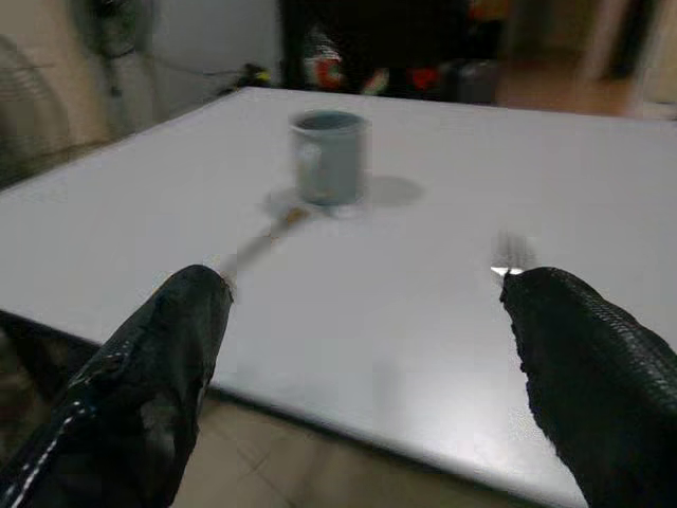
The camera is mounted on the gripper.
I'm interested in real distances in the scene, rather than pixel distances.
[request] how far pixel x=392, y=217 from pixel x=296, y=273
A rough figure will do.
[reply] about 124 millimetres
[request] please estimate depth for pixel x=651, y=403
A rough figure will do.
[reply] about 60 millimetres
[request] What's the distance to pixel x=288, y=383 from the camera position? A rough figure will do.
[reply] about 266 millimetres
